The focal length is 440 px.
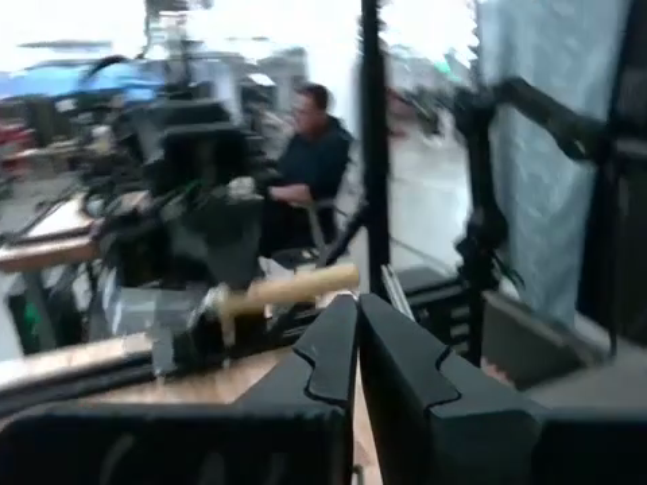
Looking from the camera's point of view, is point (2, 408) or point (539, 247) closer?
point (2, 408)

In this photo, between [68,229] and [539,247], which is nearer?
[68,229]

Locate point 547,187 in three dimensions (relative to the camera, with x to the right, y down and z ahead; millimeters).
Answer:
(1046, -254, 2039)

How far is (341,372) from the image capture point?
0.067 meters

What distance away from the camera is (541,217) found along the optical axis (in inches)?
82.74

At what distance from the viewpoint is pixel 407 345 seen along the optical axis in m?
0.076

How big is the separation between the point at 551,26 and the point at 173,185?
2096 mm

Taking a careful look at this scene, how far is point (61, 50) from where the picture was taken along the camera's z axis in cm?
403.8

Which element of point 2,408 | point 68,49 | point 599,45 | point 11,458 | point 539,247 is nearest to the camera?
point 11,458

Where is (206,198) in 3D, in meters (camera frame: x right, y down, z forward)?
(-0.085, -0.032, 0.317)

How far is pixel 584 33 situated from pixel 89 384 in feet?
6.750

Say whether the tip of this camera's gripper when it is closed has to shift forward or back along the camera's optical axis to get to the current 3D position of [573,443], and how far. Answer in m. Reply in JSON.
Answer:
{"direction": "back", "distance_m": 0.074}

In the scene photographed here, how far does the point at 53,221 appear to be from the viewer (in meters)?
1.820

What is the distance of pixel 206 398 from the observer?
2.230ft

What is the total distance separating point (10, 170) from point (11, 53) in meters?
1.108

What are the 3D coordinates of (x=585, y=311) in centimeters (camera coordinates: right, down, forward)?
(119.5, 31.7, 198.7)

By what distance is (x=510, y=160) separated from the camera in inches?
87.07

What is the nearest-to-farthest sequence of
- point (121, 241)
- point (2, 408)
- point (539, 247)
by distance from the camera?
point (121, 241), point (2, 408), point (539, 247)

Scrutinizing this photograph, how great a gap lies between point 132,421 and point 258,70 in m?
4.506

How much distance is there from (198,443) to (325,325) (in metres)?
0.052

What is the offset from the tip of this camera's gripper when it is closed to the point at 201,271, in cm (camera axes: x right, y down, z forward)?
(-9.5, 0.0, 19.8)

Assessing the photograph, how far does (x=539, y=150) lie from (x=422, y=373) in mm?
2260

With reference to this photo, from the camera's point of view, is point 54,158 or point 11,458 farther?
point 54,158

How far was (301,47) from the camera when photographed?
13.648 ft

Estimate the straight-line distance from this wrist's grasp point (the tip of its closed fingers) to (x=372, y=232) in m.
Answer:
0.706

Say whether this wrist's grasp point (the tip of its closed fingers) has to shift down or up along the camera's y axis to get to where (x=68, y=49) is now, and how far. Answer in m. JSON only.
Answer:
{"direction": "up", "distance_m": 1.834}

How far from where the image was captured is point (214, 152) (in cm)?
31.6
